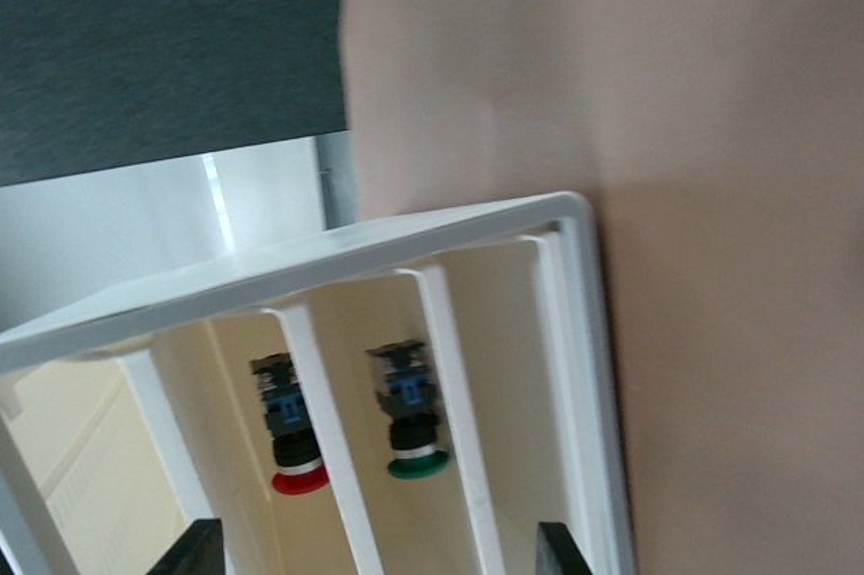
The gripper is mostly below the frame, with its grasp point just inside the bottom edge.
Prompt: how much do we shift the wrist sideways to center the fingers on the red button at x=292, y=435
Response: left 5.9 cm

Prompt: Would the hand remain short of the red button at x=292, y=435 following a 11 cm forward move along its axis? Write 1 for yes and 0 for no.
Response: 1

